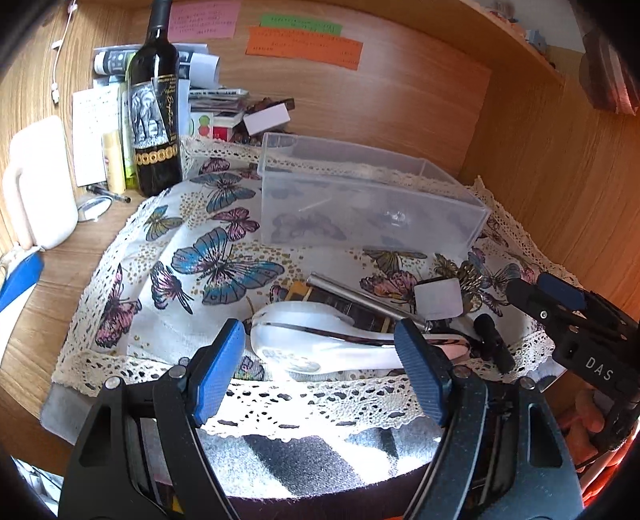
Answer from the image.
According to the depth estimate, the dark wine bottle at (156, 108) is 20.1 cm from the camera.
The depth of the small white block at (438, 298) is 16.7 cm.
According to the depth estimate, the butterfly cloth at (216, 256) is 19.9 cm from the camera.
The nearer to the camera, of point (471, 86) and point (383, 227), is point (383, 227).
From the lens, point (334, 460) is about 9.4 cm away.
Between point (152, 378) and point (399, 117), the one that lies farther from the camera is point (399, 117).
